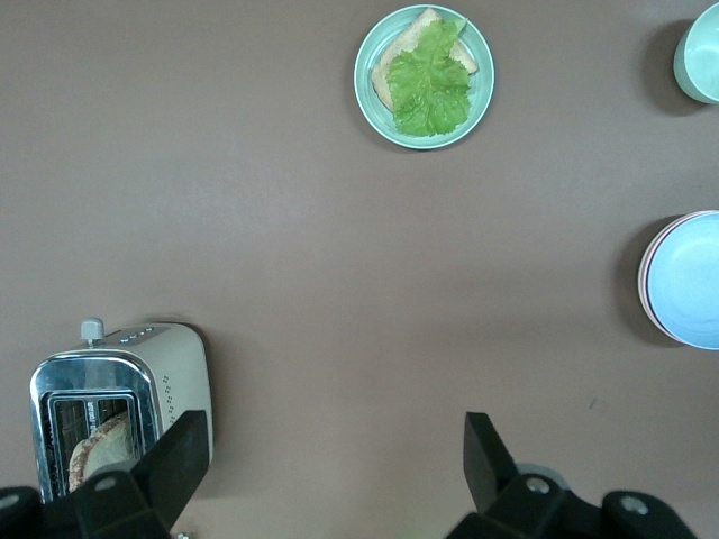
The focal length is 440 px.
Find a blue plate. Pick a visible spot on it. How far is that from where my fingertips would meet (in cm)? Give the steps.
Where the fingertips would meet: at (335, 438), depth ≈ 16.4 cm
Blue plate: at (691, 282), depth ≈ 64.1 cm
Ahead = object depth - fingertip depth = 64.1 - 16.4 = 47.7 cm
Right of the fingertips ≈ 49.9 cm
Down from the fingertips ≈ -5.0 cm
Total distance = √(ahead² + right² + down²) = √(47.7² + 49.9² + (-5.0)²) = 69.2 cm
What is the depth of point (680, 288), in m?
0.643
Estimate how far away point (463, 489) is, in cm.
70.2
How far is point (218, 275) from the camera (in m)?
0.669
